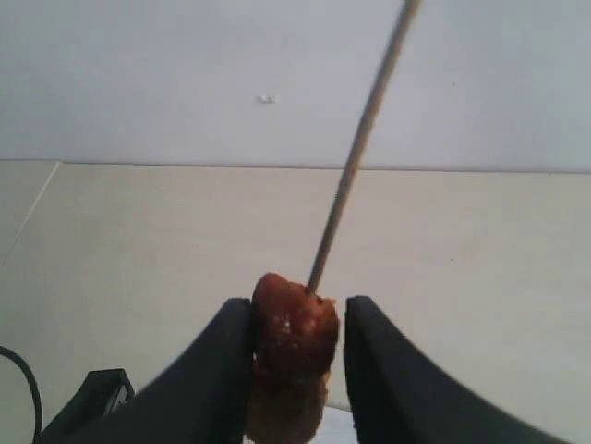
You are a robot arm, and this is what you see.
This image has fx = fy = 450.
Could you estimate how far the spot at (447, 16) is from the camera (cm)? 30.4 cm
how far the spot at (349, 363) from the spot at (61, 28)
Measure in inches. 17.9 in
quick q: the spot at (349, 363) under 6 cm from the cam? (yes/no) no
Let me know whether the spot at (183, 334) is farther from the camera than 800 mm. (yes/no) no
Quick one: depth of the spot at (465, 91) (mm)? 362 mm
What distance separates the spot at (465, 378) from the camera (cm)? 37.2 cm
